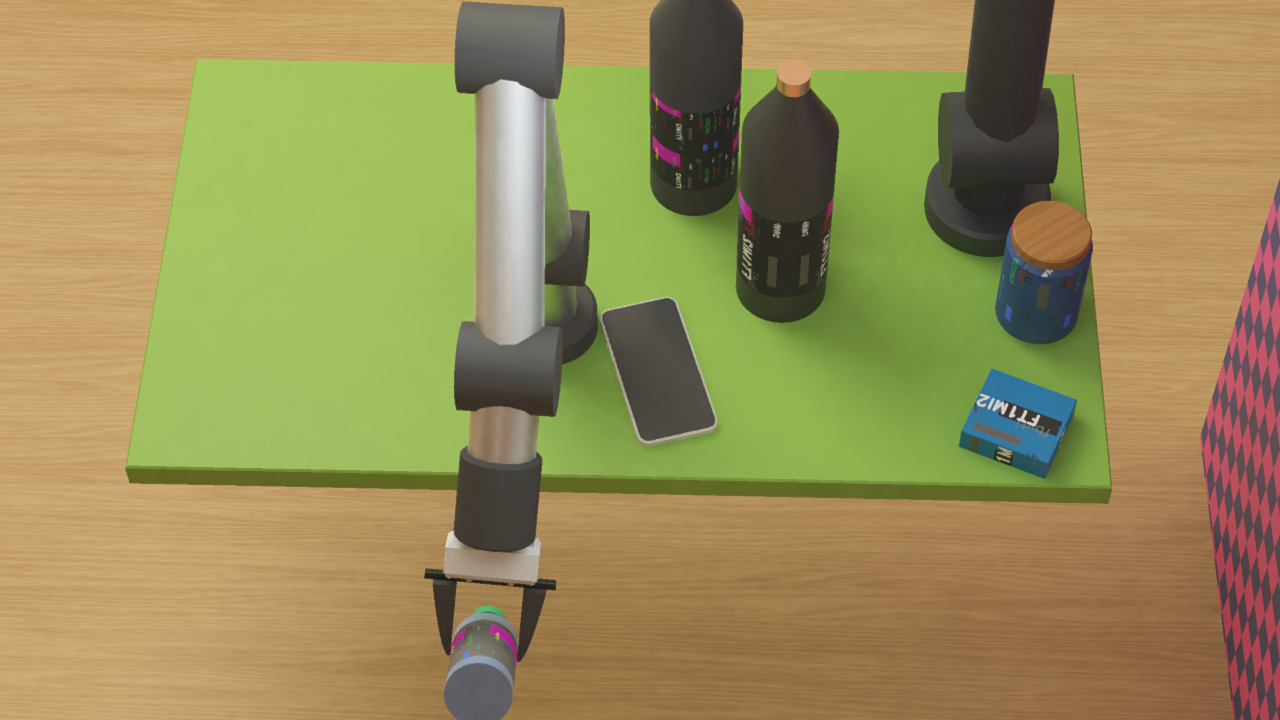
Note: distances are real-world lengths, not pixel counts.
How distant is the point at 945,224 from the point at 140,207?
135.3 centimetres

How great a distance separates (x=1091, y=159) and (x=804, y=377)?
1177 mm

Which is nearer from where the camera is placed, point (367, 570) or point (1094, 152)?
point (367, 570)

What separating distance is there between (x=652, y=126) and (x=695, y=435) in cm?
31.3

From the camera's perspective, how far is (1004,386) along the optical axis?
2.388 m

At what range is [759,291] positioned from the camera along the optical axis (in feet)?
7.992

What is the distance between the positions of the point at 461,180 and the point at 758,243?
356 millimetres

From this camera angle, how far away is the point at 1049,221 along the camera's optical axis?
7.776ft

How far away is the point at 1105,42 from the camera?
11.804 ft

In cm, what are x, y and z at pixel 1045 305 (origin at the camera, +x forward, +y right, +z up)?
(239.2, 38.0, 5.1)

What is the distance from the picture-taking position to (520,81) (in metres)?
1.956

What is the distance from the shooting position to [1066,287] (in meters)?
2.374

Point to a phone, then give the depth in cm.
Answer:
(658,372), 242.3 cm

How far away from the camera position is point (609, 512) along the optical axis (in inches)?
123.99

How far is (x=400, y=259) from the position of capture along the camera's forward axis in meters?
2.515

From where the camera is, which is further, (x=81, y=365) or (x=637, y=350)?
(x=81, y=365)

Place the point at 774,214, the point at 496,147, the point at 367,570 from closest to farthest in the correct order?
1. the point at 496,147
2. the point at 774,214
3. the point at 367,570

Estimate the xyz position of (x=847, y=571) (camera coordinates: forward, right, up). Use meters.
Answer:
(3.098, 0.252, -0.257)
